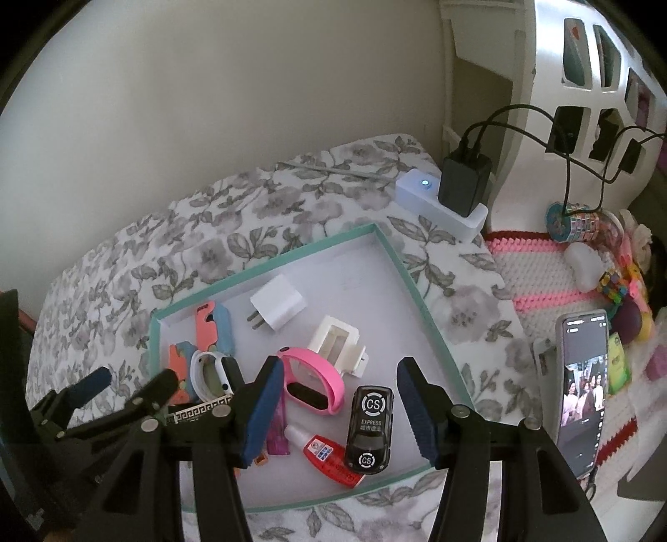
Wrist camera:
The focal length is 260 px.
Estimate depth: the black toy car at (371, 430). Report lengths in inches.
6.4 in
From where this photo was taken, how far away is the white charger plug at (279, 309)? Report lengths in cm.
23.4 cm
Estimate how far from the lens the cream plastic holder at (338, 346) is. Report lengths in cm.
21.0 cm
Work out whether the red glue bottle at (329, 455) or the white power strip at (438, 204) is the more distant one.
the white power strip
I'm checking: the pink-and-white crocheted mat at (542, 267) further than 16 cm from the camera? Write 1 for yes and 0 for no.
1
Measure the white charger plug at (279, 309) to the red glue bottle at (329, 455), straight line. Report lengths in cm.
13.6 cm
